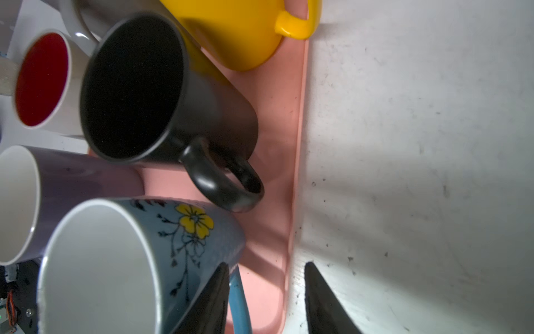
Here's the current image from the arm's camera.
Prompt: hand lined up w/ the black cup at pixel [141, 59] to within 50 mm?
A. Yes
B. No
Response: B

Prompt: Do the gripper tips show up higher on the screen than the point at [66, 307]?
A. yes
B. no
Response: A

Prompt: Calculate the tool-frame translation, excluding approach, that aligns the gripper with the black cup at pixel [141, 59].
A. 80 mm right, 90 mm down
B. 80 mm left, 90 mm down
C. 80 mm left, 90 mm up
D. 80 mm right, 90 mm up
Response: C

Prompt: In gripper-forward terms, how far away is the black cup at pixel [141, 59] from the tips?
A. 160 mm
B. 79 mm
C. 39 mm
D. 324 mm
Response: B

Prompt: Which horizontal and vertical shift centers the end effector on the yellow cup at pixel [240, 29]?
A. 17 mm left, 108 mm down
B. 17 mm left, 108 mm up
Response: B

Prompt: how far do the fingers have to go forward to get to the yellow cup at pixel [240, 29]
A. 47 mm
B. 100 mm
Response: B

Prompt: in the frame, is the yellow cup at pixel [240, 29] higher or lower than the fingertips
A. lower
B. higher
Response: B

